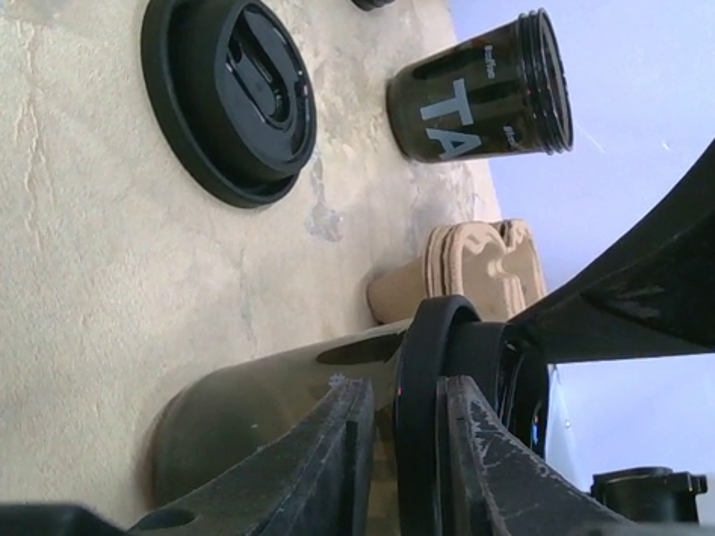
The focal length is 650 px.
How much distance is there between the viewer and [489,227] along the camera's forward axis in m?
0.370

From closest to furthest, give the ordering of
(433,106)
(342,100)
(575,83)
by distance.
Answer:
(342,100)
(433,106)
(575,83)

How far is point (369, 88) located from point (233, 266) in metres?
0.190

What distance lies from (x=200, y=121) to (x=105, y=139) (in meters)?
0.035

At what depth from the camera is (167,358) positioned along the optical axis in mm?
217

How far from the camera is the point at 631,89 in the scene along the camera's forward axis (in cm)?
60.7

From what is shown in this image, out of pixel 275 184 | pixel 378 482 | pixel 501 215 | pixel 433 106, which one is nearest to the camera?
pixel 378 482

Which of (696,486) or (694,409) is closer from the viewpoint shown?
(696,486)

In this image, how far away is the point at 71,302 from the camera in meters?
0.190

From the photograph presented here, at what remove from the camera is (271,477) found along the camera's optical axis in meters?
0.089

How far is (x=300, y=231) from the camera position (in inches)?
11.87

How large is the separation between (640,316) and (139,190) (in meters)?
0.160

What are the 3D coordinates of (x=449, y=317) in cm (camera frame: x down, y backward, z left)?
(1.3, -16.5, -2.4)

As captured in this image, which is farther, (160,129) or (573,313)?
(160,129)

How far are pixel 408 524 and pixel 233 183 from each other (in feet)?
0.507

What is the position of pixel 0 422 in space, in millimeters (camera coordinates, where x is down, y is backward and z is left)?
(37, -166, 85)

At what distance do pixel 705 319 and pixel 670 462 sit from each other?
0.661m

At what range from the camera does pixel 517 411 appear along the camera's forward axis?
0.628 feet

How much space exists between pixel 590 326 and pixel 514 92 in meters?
0.226

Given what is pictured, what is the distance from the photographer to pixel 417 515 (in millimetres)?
143

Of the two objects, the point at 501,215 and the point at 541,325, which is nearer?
the point at 541,325

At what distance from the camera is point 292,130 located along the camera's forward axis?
27.4cm

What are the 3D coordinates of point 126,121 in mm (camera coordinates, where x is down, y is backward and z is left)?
(-47, -219, 73)
